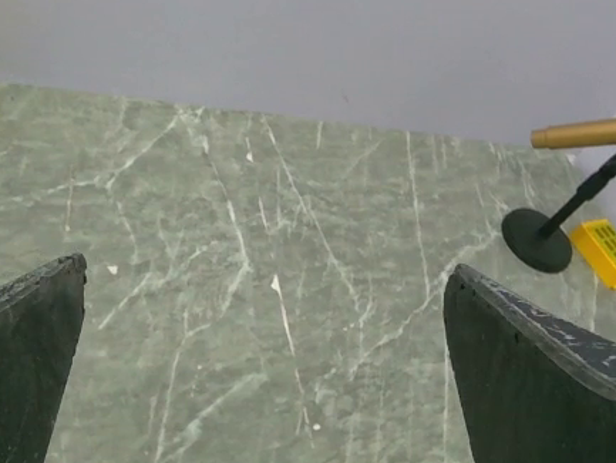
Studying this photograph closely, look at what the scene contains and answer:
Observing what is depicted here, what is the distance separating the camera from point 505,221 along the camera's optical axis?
2.949ft

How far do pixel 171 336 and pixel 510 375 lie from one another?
533 mm

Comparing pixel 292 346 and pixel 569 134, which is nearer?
pixel 292 346

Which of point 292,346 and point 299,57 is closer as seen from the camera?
point 292,346

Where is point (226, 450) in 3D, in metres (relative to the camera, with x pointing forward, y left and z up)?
(0.561, 0.073, -0.197)

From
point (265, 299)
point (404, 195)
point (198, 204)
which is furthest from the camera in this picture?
point (404, 195)

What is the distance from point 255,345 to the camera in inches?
25.01

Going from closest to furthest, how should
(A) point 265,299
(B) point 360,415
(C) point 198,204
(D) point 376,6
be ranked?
(B) point 360,415
(A) point 265,299
(C) point 198,204
(D) point 376,6

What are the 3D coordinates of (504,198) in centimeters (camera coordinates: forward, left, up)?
(94.4, -29.9, 5.1)

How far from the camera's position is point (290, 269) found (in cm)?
71.3

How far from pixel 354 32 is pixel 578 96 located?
425 mm

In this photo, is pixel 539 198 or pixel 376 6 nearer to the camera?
pixel 376 6

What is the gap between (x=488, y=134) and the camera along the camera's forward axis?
39.99 inches

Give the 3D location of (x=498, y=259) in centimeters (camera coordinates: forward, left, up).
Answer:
(85.2, -26.0, -3.8)

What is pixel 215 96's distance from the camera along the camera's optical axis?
0.829 meters

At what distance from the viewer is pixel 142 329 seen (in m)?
0.601

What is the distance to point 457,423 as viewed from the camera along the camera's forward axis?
0.666 metres

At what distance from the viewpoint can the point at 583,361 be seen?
9.0 centimetres

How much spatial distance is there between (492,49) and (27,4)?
612 millimetres

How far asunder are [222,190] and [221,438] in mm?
301

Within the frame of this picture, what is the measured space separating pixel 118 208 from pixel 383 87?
1.383 ft

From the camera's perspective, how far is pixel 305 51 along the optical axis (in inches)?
31.62

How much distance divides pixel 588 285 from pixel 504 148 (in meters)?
0.268
